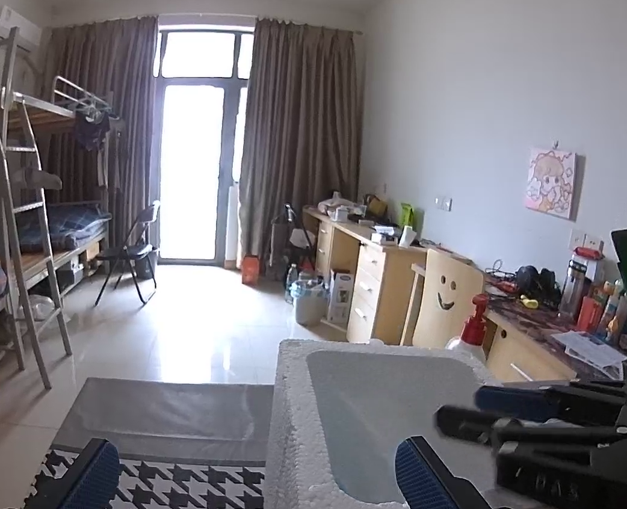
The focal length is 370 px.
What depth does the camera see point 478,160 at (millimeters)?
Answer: 1969 millimeters or so.
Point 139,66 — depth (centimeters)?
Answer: 306.4 centimeters or so.
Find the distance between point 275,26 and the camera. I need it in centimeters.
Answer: Roughly 330.9 centimeters.
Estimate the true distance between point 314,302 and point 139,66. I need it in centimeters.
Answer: About 284.3 centimeters.
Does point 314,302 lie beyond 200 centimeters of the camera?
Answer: Yes
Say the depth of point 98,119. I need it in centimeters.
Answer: Estimated at 234.6 centimeters.
